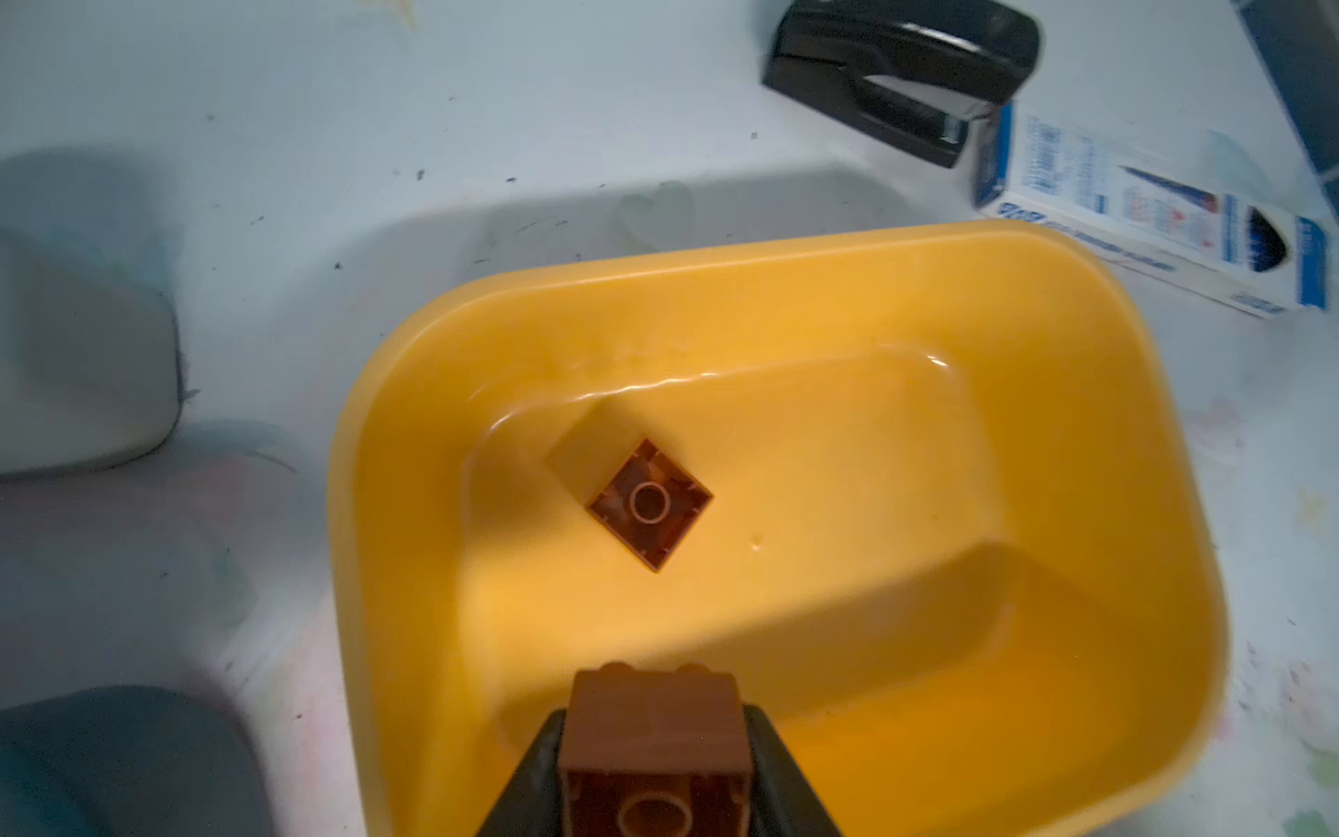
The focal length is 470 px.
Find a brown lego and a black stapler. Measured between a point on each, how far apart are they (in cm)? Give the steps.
Brown lego: pixel (653, 754), depth ≈ 7.4 cm
Black stapler: pixel (904, 68), depth ≈ 19.4 cm
Offset across the image ≈ 21.7 cm
Depth offset = 19.4 - 7.4 = 12.0 cm
Straight-line distance = sqrt(offset across the image^2 + depth offset^2) = sqrt(21.7^2 + 12.0^2) = 24.8 cm
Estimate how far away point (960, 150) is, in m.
0.22
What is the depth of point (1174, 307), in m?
0.24
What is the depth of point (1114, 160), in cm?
22.3
